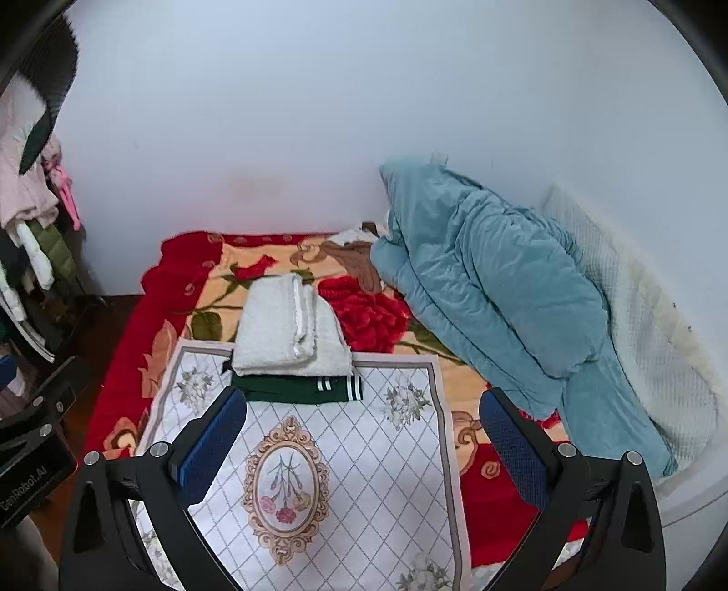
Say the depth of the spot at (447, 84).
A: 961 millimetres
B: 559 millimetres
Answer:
A
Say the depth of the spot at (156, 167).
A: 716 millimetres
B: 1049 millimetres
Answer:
B
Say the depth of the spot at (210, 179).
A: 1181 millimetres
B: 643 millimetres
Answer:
A
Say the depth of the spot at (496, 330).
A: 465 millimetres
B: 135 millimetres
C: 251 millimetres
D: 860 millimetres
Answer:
D
